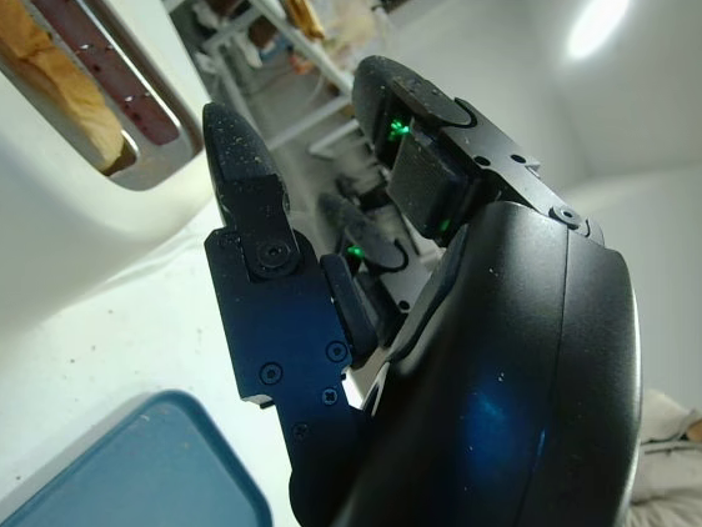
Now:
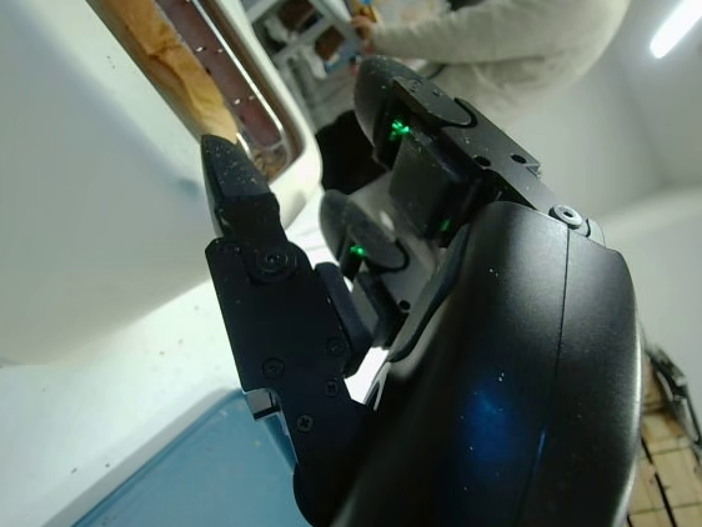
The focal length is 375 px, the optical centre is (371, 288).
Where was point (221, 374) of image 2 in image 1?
[142, 378]
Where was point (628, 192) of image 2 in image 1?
[557, 182]
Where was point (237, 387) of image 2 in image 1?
[164, 391]
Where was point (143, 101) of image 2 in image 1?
[7, 107]
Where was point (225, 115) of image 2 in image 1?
[107, 115]
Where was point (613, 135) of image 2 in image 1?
[543, 128]
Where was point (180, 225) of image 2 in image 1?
[57, 229]
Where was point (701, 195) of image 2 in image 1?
[620, 183]
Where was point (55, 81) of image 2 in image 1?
out of view
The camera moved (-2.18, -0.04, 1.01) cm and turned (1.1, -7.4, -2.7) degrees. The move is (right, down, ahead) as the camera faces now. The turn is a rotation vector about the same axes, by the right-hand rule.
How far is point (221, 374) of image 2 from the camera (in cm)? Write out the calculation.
In image 1: (142, 378)
Lens distortion: small
Corrected for the turn = (142, 378) rotated by (-1.1, 7.4, 2.7) degrees = (199, 370)
Parallax in x = 199 − 221 = -22 px
Pixels from centre = 199 − 371 = -172 px
Depth = (focal length × move right − pixels from centre × move ahead) ÷ parallax = (375 × (-2.18) − (-172) × 1.01) ÷ (-22) = (-817.5 − (-173.72)) ÷ (-22) = -643.78 ÷ (-22) = 29.3 cm
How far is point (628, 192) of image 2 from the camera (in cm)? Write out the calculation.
In image 1: (557, 182)
Lens distortion: small
Corrected for the turn = (557, 182) rotated by (-1.1, 7.4, 2.7) degrees = (626, 192)
Parallax in x = 626 − 628 = -2 px, too small to triangulate
Estimated depth ≈ 314.8 cm
